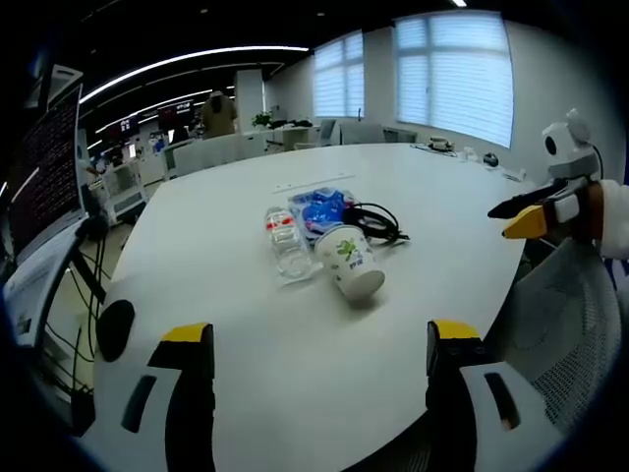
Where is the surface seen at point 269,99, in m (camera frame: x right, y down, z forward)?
(-1.592, -4.241, 5.451)

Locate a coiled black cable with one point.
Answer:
(375, 224)

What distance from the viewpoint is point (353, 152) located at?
106.0 centimetres

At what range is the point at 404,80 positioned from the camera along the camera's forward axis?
214.1cm

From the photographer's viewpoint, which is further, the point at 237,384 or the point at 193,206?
the point at 193,206

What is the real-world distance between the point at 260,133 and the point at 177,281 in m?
3.22

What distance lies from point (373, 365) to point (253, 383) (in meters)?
0.12

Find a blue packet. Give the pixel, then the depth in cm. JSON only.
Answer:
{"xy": [321, 208], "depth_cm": 41.2}

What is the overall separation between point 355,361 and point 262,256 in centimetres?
22.0

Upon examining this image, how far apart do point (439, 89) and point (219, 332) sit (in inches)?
116.70

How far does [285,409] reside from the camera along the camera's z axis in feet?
0.45

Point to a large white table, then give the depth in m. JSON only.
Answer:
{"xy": [295, 374], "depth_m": 0.169}

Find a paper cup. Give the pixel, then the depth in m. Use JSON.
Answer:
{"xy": [350, 263], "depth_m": 0.235}

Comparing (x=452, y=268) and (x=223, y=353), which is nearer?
(x=223, y=353)

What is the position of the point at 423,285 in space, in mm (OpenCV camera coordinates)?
(146, 74, 263)

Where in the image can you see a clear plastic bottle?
(288,244)

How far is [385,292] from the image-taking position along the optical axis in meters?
0.26

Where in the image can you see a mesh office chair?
(555,324)

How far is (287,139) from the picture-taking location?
3.50 m

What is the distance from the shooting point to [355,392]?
0.493 ft

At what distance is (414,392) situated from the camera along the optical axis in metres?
0.14

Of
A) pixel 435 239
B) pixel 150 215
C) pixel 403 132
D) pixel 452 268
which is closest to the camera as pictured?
pixel 452 268

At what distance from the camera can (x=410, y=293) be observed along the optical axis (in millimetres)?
253
